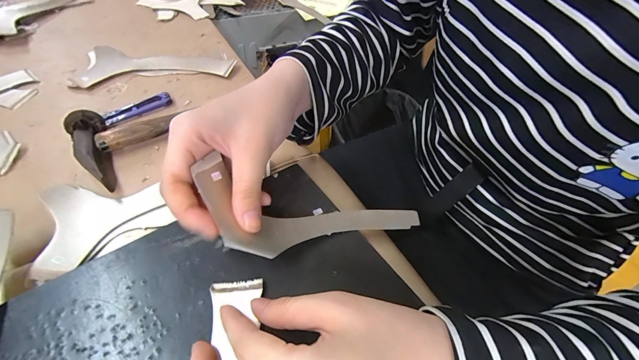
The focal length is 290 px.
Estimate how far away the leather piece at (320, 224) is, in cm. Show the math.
Edges: (193, 164), (409, 229)
Real span ~ 17.2 cm
Apparent span = sqrt((409 - 193)**2 + (229 - 164)**2) = 226 px
Depth = focal length * real span / apparent span = 290 * 17.2 / 226 = 22.1 cm
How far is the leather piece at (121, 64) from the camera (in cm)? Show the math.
Edges: (68, 78), (235, 64)
Real span ~ 22.9 cm
Apparent span = sqrt((235 - 68)**2 + (78 - 64)**2) = 168 px
Depth = focal length * real span / apparent span = 290 * 22.9 / 168 = 39.5 cm
